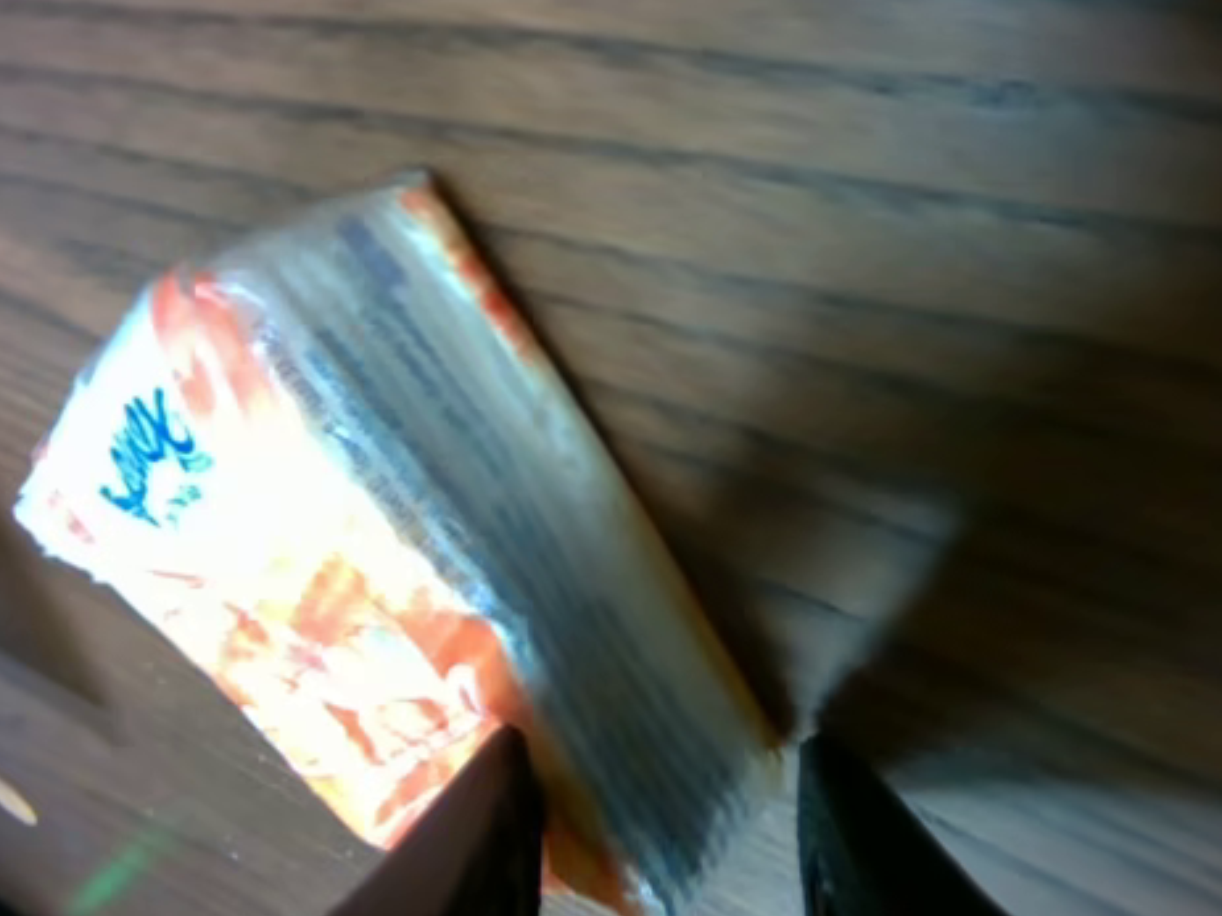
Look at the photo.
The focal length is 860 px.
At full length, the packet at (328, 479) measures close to 7.3 cm.
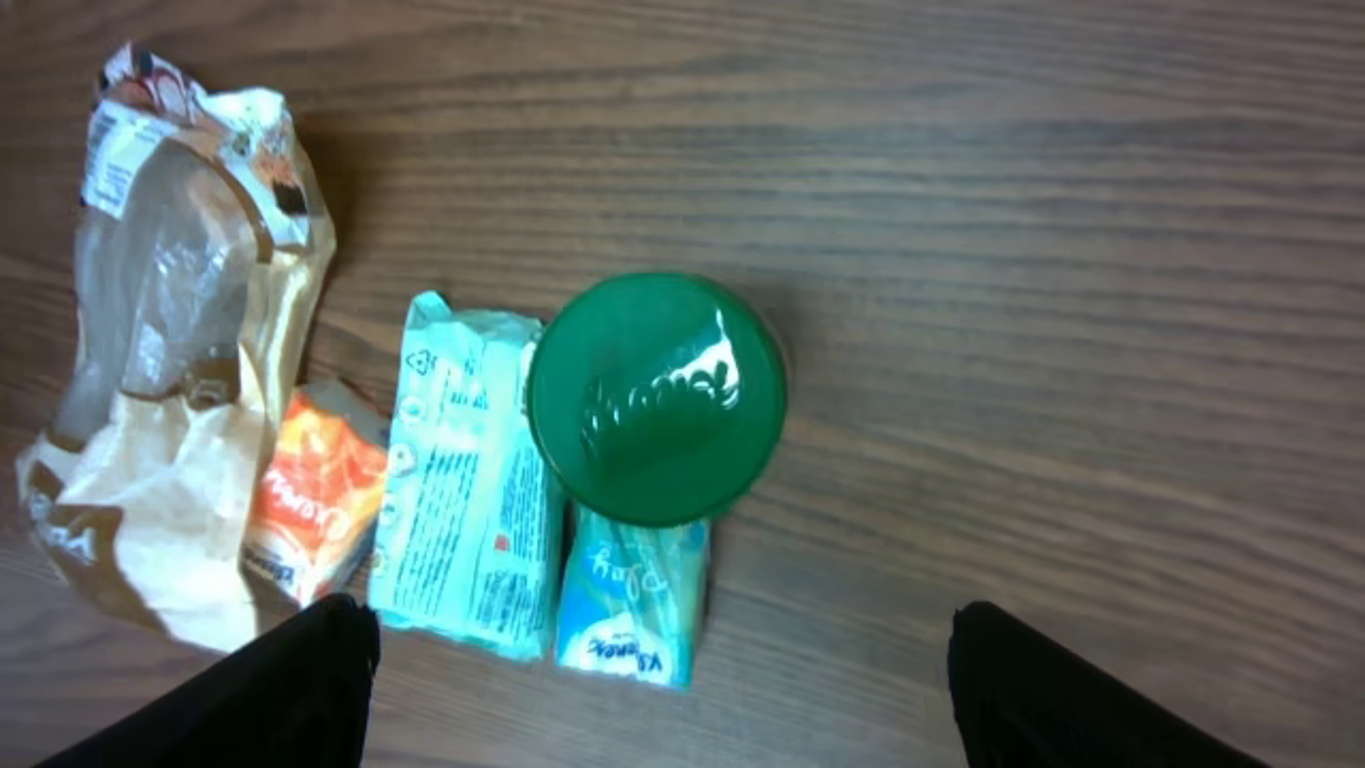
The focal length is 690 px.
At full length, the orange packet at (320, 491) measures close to 8.2 cm.
